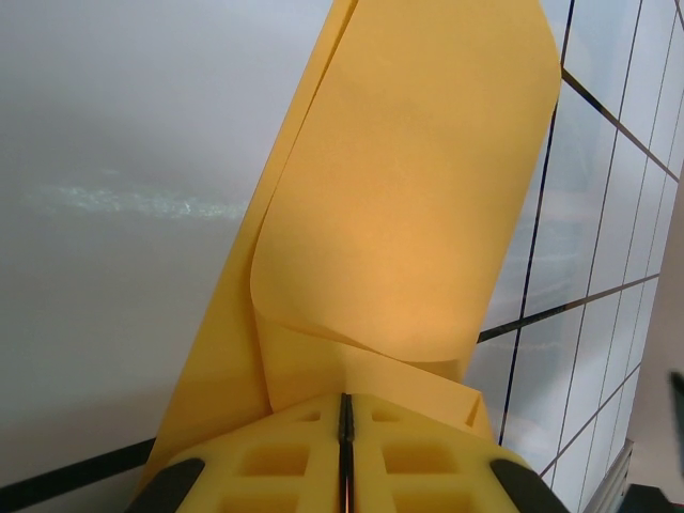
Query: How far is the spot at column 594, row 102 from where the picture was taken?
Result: about 0.196 m
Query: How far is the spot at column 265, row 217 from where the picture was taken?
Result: about 0.075 m
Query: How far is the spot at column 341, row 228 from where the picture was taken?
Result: about 0.089 m
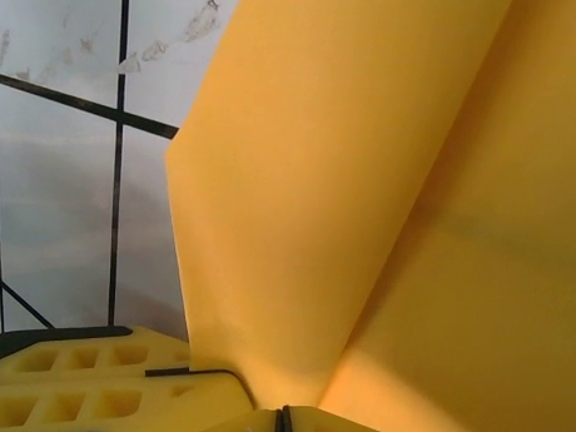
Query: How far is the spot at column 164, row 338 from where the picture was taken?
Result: about 0.140 m
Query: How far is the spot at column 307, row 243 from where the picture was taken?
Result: about 0.101 m
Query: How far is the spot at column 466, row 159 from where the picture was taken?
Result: about 0.091 m
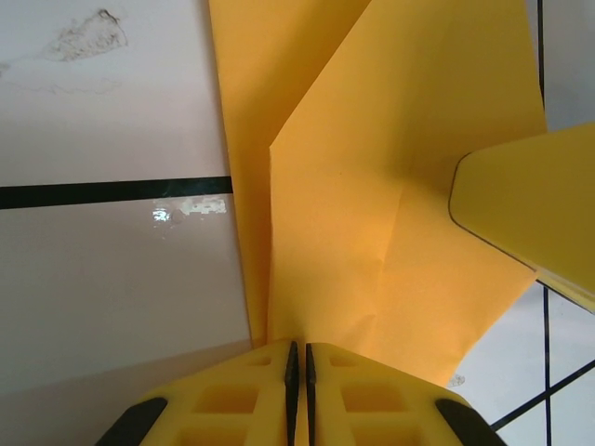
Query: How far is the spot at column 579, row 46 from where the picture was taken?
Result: about 0.166 m
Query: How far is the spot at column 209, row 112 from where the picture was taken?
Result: about 0.083 m
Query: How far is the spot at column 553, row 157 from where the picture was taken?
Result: about 0.062 m
